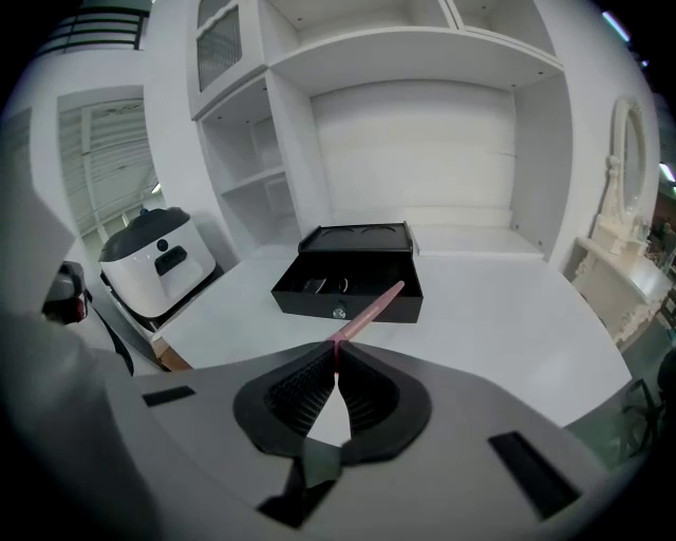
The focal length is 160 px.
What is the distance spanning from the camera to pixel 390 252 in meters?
0.29

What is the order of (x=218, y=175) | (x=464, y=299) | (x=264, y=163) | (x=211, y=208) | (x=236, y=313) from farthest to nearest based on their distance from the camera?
(x=211, y=208) > (x=264, y=163) > (x=218, y=175) > (x=236, y=313) > (x=464, y=299)

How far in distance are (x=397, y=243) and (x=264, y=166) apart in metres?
0.61

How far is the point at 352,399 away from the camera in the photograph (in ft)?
0.29

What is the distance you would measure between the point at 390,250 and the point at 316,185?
0.32m

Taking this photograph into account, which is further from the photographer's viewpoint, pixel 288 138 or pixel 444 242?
pixel 444 242

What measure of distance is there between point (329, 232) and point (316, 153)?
0.28 m

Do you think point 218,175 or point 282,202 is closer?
point 218,175

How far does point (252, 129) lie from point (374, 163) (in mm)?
495

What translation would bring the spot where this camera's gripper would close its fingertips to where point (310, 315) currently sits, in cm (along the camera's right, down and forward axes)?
(-4.1, 3.3, 16.5)

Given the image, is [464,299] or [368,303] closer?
[368,303]

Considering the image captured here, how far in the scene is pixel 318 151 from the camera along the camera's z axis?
1.508 feet

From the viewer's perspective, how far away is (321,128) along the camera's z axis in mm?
444

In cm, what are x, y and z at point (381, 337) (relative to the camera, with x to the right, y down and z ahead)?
(6.4, 10.4, 21.8)

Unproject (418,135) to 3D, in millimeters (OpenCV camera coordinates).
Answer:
(250, -402, 381)

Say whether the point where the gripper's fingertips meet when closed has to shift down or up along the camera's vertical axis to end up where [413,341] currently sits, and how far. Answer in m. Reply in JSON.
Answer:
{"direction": "down", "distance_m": 0.054}

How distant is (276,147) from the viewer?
508 millimetres

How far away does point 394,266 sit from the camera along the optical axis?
1.015 ft

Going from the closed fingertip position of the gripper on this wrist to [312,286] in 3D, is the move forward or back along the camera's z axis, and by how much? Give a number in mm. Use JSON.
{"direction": "forward", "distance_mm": 202}

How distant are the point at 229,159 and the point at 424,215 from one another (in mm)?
693

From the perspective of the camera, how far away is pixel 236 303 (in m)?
0.34

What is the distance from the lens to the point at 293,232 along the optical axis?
65.4 centimetres

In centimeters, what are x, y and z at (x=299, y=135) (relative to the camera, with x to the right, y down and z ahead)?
(-10.0, -34.3, 34.7)

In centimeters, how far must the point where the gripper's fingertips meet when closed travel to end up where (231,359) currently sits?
22.0

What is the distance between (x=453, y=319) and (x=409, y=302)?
0.314ft

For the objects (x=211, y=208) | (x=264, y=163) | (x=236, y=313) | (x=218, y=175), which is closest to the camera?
(x=236, y=313)

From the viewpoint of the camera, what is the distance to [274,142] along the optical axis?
1.631 ft
